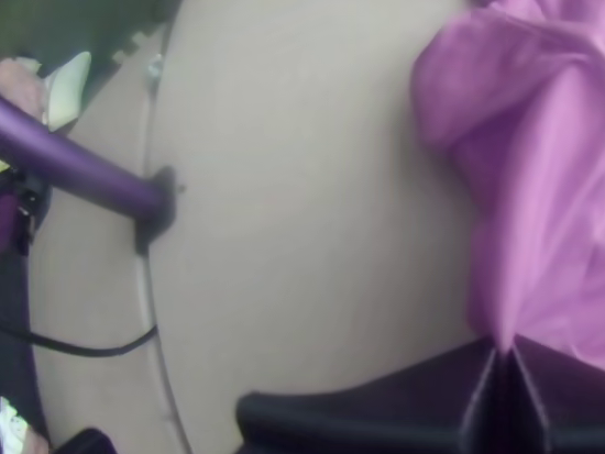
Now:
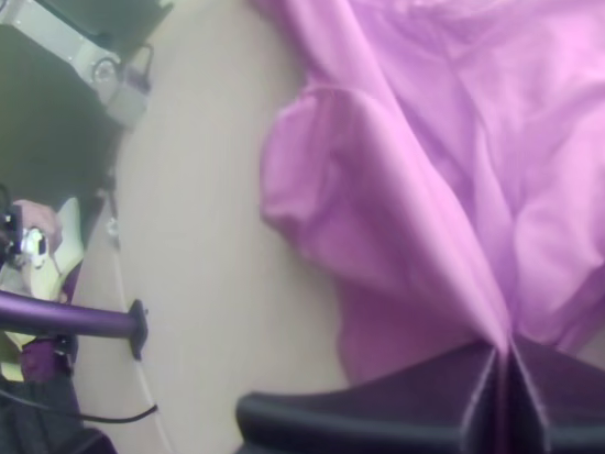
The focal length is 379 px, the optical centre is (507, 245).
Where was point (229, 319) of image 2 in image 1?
[383, 242]
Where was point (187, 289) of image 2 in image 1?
[288, 174]
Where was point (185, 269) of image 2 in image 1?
[292, 144]
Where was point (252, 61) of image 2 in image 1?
out of view
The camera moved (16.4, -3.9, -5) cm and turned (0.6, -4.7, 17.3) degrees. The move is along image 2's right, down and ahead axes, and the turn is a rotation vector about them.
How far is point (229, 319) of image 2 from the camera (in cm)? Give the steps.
In image 1: (383, 242)
Lens distortion: too large to triangulate
Depth ~ 21.9 cm
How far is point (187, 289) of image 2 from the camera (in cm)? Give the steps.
In image 1: (288, 174)
Lens distortion: too large to triangulate
Depth ~ 23.4 cm
